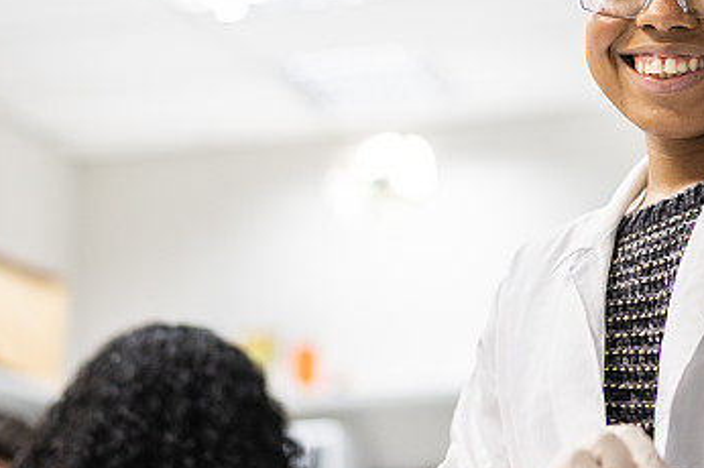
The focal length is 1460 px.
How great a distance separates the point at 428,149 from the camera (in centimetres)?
551

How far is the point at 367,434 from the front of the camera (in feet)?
18.0

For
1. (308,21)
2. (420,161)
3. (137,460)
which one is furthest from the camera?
(420,161)

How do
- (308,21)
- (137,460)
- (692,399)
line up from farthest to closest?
(308,21) > (137,460) > (692,399)

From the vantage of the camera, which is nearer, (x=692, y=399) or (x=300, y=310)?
(x=692, y=399)

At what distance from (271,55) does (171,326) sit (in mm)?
2895

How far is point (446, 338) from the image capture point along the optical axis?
17.8ft

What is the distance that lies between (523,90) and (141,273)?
181cm

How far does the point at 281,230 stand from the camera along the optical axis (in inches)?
228

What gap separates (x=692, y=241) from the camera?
38.6 inches

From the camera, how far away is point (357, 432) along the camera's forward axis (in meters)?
5.44

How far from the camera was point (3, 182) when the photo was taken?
560 centimetres

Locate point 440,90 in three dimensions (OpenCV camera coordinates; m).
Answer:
(0.32, -0.52, 5.20)

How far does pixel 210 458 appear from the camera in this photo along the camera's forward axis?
196cm

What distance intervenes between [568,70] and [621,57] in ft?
13.0

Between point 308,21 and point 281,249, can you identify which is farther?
point 281,249

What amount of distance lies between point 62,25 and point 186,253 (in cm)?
145

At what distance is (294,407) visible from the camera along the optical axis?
530 cm

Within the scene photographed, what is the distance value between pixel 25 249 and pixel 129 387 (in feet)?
12.6

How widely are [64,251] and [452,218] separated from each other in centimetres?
164

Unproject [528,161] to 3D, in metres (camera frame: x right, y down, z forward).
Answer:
(0.66, -0.27, 5.39)

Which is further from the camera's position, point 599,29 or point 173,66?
point 173,66

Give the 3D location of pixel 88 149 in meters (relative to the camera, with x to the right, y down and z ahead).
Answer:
(-1.07, -0.35, 5.99)
